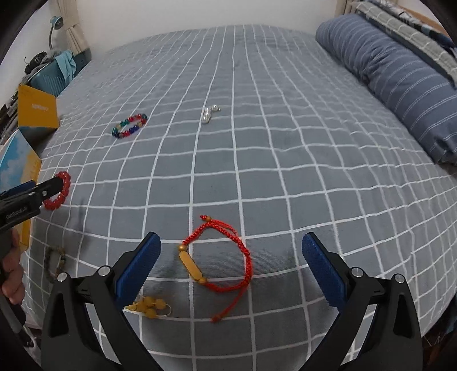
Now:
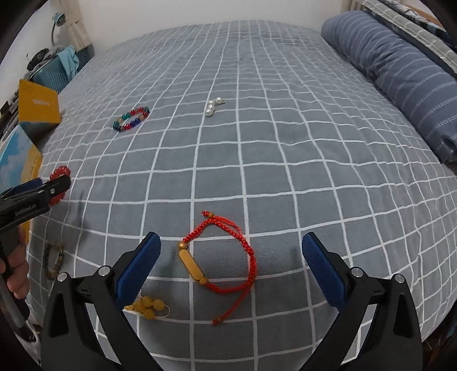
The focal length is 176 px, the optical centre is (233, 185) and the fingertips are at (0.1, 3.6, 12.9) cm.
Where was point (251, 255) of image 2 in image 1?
[247, 255]
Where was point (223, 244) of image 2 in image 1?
[221, 246]
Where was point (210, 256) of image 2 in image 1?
[208, 258]
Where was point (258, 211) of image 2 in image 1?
[253, 214]
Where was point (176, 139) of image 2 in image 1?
[174, 146]
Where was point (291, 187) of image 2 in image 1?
[284, 191]
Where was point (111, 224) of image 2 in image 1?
[113, 228]
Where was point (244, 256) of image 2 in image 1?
[241, 256]
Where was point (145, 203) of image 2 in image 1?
[145, 208]
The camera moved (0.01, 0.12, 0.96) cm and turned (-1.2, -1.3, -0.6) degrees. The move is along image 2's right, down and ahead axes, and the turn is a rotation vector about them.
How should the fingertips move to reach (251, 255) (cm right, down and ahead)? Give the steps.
In image 1: (247, 255)
Lens distortion: small
With the camera's turn undone = (247, 255) rotated by (1.2, 1.3, 0.6) degrees = (250, 251)
Shift in y = 251 − 255 = -4 px, too small to triangulate
Estimated depth ≈ 13.4 cm
Right of the camera ≈ 1.5 cm
Down from the camera ≈ 5.6 cm
From the fingertips = (right, down, depth) − fingertips = (1.5, 5.6, 13.4) − (0.1, 3.6, 12.9) = (1.4, 2.0, 0.5) cm
If I closed now, would that point be between the fingertips? no
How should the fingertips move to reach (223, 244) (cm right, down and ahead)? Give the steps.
In image 1: (221, 246)
Lens distortion: small
With the camera's turn undone = (221, 246) rotated by (1.2, 1.3, 0.6) degrees = (224, 242)
Shift in y = 242 − 244 = -2 px, too small to triangulate
Estimated depth ≈ 14.2 cm
Right of the camera = (x − centre x) × depth / focal length = (223 − 233) × 14.2 / 176 = -0.8 cm
Down from the camera = (y − centre y) × depth / focal length = (244 − 185) × 14.2 / 176 = 4.8 cm
From the fingertips = (right, down, depth) − fingertips = (-0.8, 4.8, 14.2) − (0.1, 3.6, 12.9) = (-0.9, 1.2, 1.3) cm
If I closed now, would that point be between the fingertips? maybe
